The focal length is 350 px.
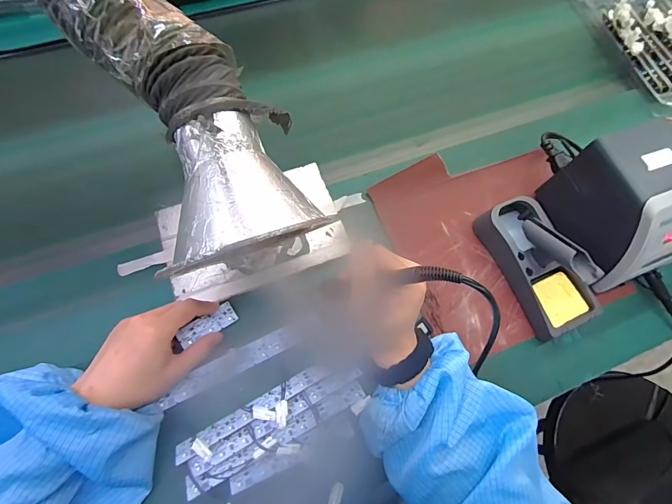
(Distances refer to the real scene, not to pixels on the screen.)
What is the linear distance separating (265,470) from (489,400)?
0.752 ft

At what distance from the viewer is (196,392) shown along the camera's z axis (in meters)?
0.381

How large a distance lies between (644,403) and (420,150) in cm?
68.3

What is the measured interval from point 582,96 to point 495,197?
249 millimetres

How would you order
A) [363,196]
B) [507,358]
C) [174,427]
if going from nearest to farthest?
[174,427]
[507,358]
[363,196]

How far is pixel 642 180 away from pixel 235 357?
0.472 metres

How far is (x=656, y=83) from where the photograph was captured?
0.570m

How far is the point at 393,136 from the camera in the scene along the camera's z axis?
53.2 cm

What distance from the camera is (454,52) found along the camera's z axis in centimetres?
62.3

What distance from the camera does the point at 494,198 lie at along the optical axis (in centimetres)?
48.9

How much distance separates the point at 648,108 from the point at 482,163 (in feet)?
1.015

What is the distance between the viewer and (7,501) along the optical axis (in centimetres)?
28.7

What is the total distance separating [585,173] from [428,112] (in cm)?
24.6

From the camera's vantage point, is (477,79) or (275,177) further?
(477,79)

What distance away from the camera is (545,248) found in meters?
0.404

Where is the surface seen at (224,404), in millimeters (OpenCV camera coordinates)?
(-119, 162, 376)

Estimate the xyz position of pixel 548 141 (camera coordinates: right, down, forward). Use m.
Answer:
(0.287, -0.149, 0.479)

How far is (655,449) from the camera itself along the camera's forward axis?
624 millimetres

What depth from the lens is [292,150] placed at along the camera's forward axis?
48.6 cm

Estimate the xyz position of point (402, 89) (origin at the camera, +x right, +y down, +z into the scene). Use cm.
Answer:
(10.8, -26.3, 57.5)

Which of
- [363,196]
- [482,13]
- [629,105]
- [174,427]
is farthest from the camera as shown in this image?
[482,13]

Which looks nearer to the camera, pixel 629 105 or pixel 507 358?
pixel 507 358
